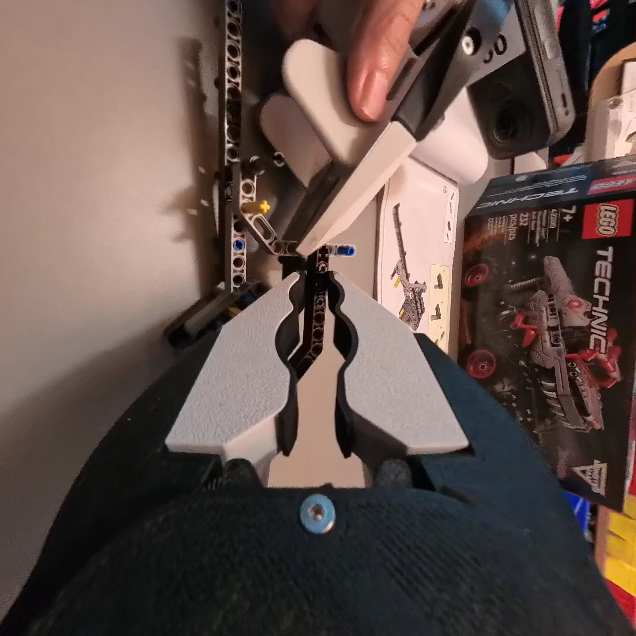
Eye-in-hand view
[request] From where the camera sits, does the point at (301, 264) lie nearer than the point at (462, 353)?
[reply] yep
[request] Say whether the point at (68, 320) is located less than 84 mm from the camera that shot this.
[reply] nope
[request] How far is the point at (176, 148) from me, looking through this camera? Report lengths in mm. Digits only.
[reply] 137
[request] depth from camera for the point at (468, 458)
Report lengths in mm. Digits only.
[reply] 64
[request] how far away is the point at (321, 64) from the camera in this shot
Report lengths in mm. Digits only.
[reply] 111
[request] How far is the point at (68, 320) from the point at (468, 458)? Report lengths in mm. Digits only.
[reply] 143
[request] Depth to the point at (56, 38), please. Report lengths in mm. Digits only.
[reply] 106
